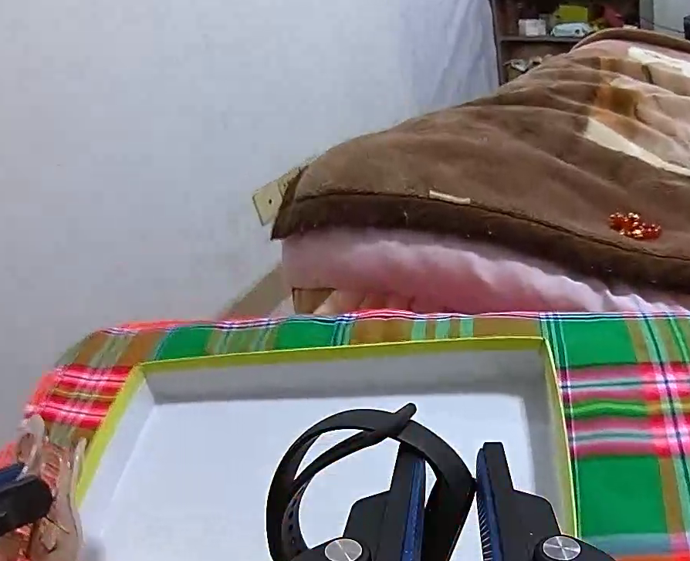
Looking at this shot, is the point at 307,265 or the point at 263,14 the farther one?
the point at 263,14

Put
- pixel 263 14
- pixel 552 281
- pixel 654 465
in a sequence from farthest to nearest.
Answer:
pixel 263 14 → pixel 552 281 → pixel 654 465

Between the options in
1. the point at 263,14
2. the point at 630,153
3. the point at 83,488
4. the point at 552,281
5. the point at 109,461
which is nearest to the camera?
the point at 83,488

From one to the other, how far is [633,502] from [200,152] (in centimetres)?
108.2

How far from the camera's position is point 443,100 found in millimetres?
1757

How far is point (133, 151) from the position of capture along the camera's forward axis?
3.031 feet

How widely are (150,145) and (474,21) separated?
1.531 meters

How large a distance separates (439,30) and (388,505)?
74.74 inches

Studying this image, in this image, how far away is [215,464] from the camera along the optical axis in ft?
0.873

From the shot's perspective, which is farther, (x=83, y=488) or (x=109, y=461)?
(x=109, y=461)

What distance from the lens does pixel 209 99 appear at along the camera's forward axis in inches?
40.85

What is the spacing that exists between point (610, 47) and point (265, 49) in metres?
0.910

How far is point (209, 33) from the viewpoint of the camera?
985mm

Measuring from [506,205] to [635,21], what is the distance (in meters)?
1.952

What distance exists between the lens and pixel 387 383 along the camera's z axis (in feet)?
0.883

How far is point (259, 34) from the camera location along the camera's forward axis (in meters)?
1.092

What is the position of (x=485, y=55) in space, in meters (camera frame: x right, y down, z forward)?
(0.586, -1.046, 1.937)

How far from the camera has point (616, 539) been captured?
15.9 cm

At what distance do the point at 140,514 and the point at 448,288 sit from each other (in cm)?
30.2

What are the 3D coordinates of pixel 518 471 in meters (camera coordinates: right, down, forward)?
(0.082, 0.092, 0.206)

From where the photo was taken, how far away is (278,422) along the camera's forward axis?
279 mm

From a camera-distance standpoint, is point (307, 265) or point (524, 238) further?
point (307, 265)

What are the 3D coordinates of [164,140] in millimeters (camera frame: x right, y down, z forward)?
(-409, -313, 976)
